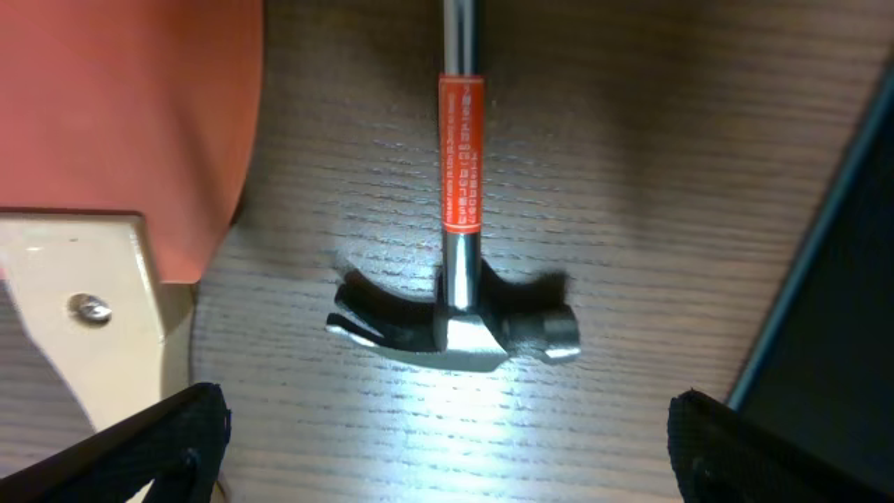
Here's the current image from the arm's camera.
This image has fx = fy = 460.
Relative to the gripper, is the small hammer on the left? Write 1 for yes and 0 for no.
0
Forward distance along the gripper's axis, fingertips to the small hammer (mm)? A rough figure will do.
31
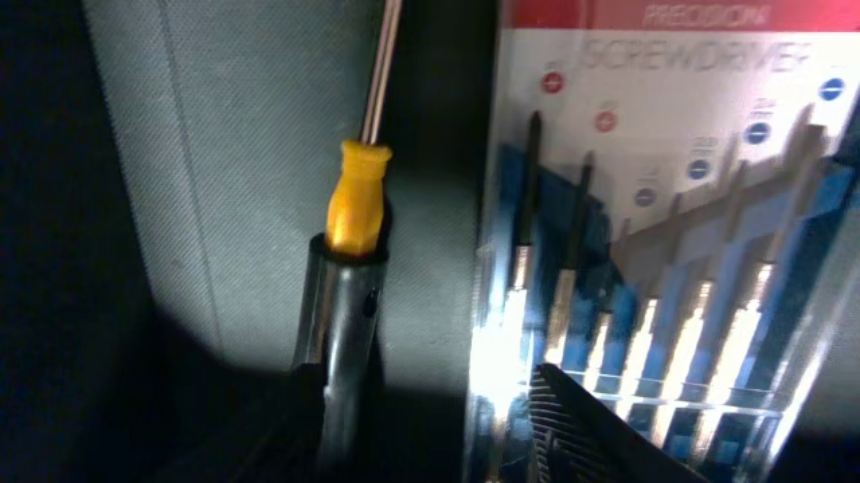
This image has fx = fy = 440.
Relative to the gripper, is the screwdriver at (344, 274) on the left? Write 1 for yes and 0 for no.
1
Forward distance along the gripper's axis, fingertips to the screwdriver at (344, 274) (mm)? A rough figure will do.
13
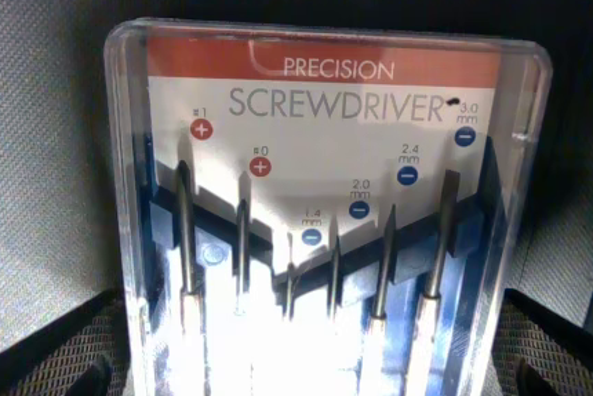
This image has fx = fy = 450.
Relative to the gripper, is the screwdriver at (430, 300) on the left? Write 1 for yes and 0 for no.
0
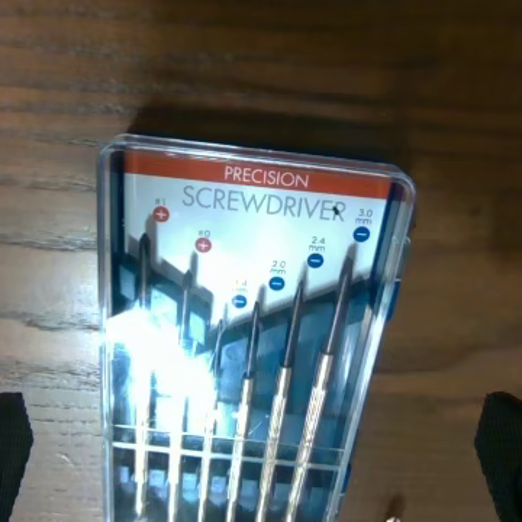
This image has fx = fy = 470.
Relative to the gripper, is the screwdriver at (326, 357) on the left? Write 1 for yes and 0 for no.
0
